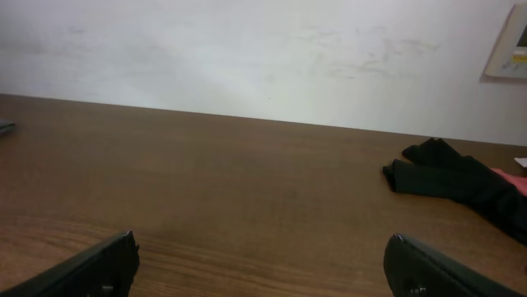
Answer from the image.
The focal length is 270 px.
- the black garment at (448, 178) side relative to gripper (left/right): right
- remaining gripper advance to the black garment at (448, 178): 28.1 cm
